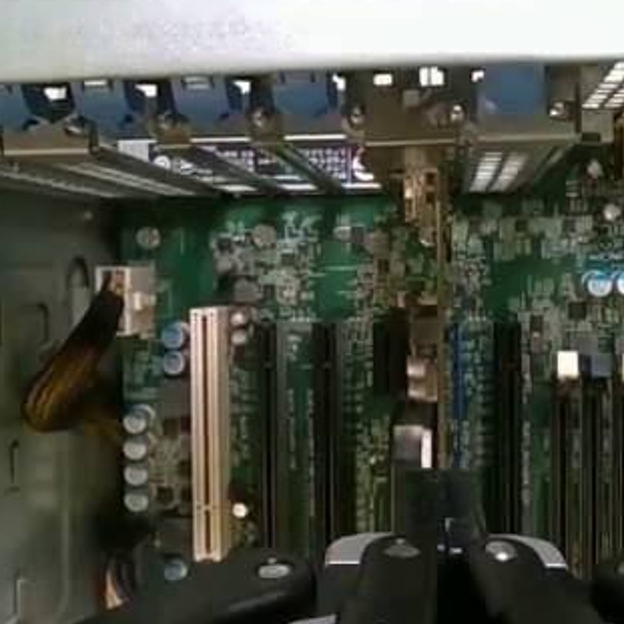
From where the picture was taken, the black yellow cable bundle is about 22 cm away.
